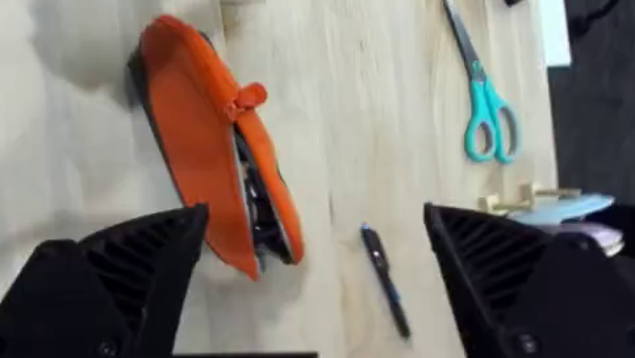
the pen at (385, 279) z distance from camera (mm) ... 515
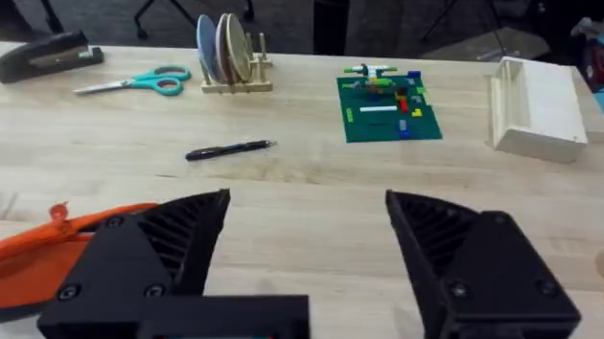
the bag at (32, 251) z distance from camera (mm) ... 432
